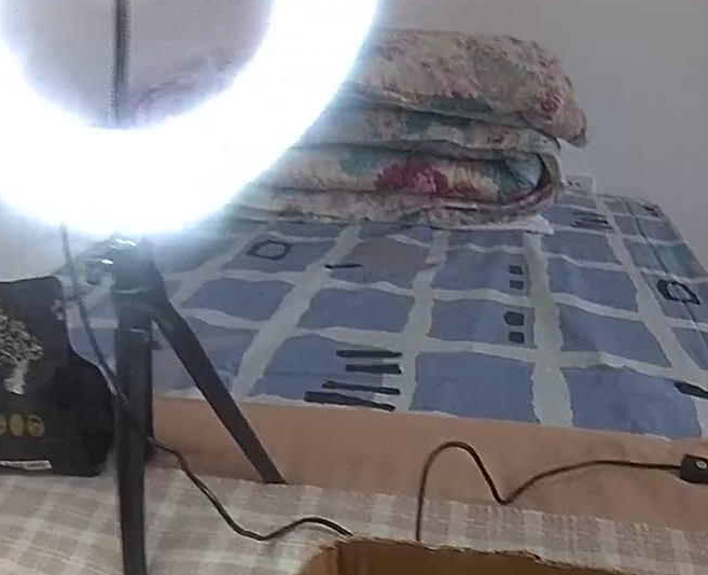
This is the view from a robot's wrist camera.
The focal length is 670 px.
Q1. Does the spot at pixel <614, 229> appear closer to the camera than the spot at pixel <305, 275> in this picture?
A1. No

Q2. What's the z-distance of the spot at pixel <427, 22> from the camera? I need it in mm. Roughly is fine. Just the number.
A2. 1416

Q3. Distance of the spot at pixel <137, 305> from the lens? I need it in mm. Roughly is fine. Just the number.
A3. 364

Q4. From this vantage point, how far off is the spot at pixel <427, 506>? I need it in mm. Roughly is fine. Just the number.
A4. 411

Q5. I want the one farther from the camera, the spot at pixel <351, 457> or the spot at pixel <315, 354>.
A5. spot at pixel <315, 354>

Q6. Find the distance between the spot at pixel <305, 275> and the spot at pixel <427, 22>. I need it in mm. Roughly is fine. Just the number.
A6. 835

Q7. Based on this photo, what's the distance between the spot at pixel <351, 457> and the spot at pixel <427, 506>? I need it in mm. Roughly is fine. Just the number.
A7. 76

